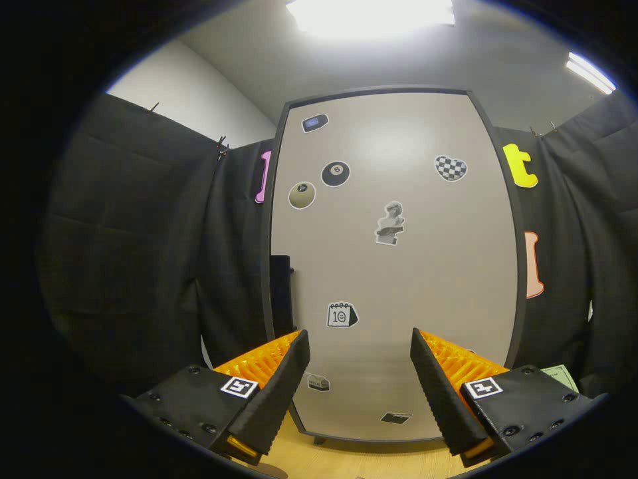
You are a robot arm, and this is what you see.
[request] Give me the range from the camera to the spot at pixel 509,332.
(A) 17.3 cm
(B) 25.8 cm
(C) 11.5 cm
[reply] A
[request] Which object, the spot at pixel 498,191 or the spot at pixel 310,146, has more distance to the camera?
(A) the spot at pixel 498,191
(B) the spot at pixel 310,146
[reply] B
[request] Camera distance of the spot at pixel 266,279?
(A) 14.4 cm
(B) 28.0 cm
(C) 7.4 cm
[reply] B
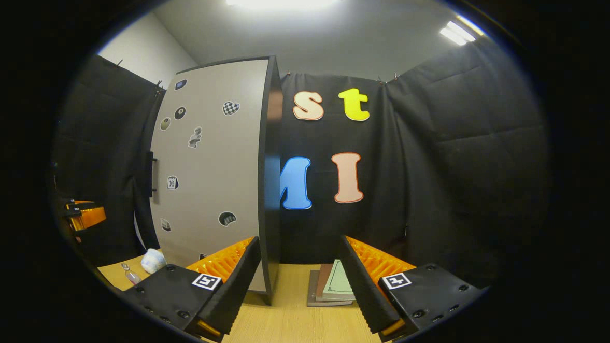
[request] Give me the range from the camera to the spot at pixel 161,136.
(A) 191.1 cm
(B) 59.0 cm
(C) 32.8 cm
(D) 106.1 cm
[reply] C
[request] Which object, the spot at pixel 252,232 or the spot at pixel 232,51, has more distance to the camera?
(A) the spot at pixel 252,232
(B) the spot at pixel 232,51
[reply] B
[request] Camera distance of the spot at pixel 266,97?
(A) 18.8 cm
(B) 39.8 cm
[reply] B
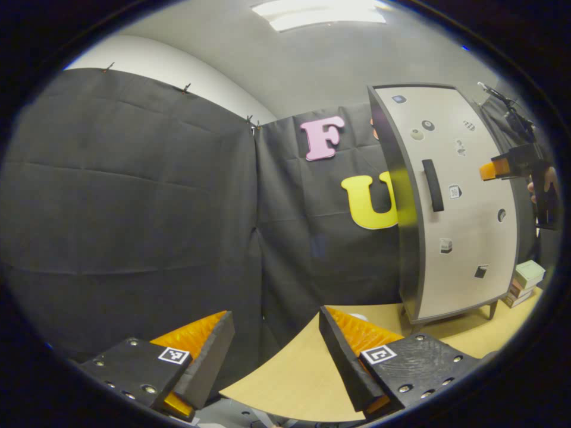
[request] Give me the range from the camera to the spot at pixel 311,262.
(A) 111.7 cm
(B) 61.9 cm
[reply] A
[request] Camera distance of the spot at pixel 239,355?
(A) 80.8 cm
(B) 146.0 cm
[reply] A
